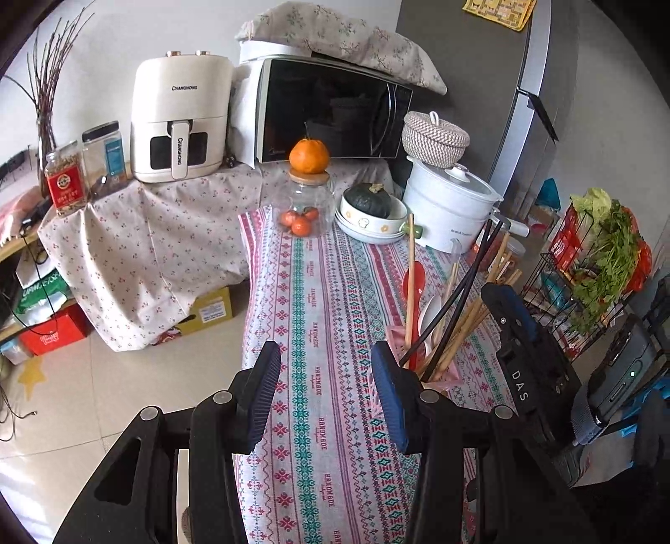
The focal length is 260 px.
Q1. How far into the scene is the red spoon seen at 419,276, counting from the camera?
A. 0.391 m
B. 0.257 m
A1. B

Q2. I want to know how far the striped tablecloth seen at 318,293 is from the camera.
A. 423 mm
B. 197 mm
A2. A

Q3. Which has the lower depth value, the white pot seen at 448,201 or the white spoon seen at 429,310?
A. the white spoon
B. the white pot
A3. A

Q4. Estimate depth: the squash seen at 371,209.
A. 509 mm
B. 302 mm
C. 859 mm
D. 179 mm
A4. A

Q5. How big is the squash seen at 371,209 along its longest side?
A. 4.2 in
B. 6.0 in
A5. A

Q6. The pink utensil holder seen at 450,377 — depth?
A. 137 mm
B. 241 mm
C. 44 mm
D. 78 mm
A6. B

